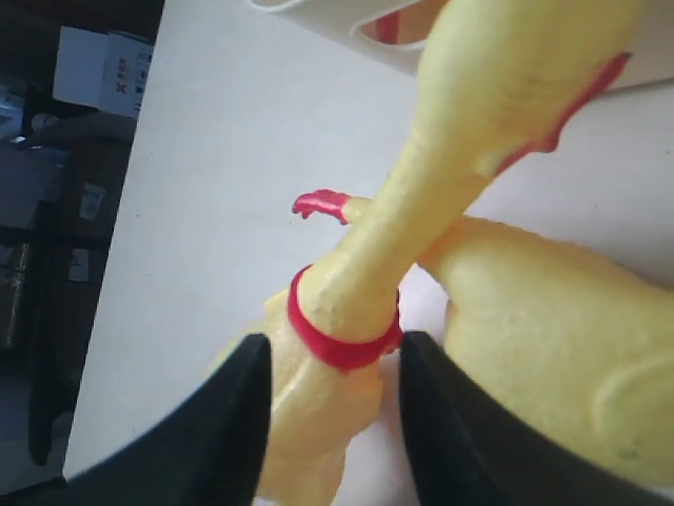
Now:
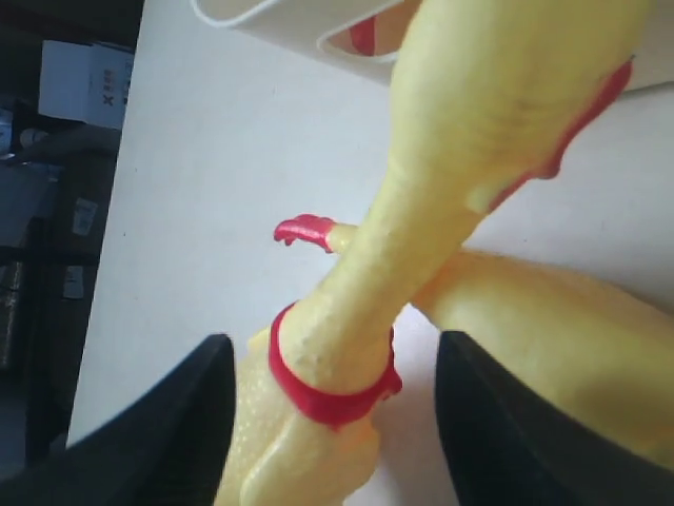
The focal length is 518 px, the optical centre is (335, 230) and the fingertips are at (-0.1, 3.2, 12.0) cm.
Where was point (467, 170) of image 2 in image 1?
[479, 137]
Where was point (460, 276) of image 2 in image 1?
[463, 237]
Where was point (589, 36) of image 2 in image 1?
[588, 26]
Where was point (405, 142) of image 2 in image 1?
[427, 112]
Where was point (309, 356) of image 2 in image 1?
[325, 307]
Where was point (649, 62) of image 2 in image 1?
[648, 58]
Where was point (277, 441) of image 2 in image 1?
[293, 382]
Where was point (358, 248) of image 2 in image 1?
[376, 208]
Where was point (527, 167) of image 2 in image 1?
[530, 137]
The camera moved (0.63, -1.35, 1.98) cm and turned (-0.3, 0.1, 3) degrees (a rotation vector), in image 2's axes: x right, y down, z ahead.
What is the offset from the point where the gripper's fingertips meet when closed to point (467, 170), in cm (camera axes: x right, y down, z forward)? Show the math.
Match in image 1: (479, 137)
Lens distortion: small
Corrected for the turn = (479, 137) rotated by (0.3, -0.1, -3) degrees = (473, 127)
Disparity in y = 127 − 170 = -43 px
Pixels from centre = 127 − 230 = -103 px
Depth = (focal length × move down − pixels from centre × move ahead) / disparity = (518 × (-1.35) − (-103) × 1.98) / (-43) = (-699.3 − (-203.94)) / (-43) = -495.36 / (-43) = 11.5 cm
Right of the camera = (x − centre x) × depth / focal length = (467 − 335) × 11.5 / 518 = 2.9 cm
Down from the camera = (y − centre y) × depth / focal length = (170 − 230) × 11.5 / 518 = -1.3 cm
From the fingertips = (right, down, depth) − fingertips = (2.9, -1.3, 11.5) − (-0.1, 3.2, 12.0) = (3.0, -4.5, -0.5) cm
Between the fingers? no
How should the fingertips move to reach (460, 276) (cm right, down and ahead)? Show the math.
Match in image 1: (463, 237)
Lens distortion: small
Corrected for the turn = (463, 237) rotated by (0.3, -0.1, -3) degrees = (462, 228)
Disparity in y = 228 − 276 = -48 px
Pixels from centre = 228 − 230 = -2 px
Depth = (focal length × move down − pixels from centre × move ahead) / disparity = (518 × (-1.35) − (-2) × 1.98) / (-48) = (-699.3 − (-3.96)) / (-48) = -695.34 / (-48) = 14.5 cm
Right of the camera = (x − centre x) × depth / focal length = (460 − 335) × 14.5 / 518 = 3.5 cm
Down from the camera = (y − centre y) × depth / focal length = (276 − 230) × 14.5 / 518 = 1.3 cm
From the fingertips = (right, down, depth) − fingertips = (3.5, 1.3, 14.5) − (-0.1, 3.2, 12.0) = (3.6, -1.9, 2.5) cm
Between the fingers? no
